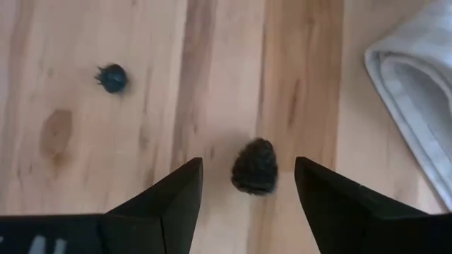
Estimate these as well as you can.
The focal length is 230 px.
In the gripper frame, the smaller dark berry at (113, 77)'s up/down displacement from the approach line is 4 centimetres up.
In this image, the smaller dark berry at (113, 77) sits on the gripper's left.
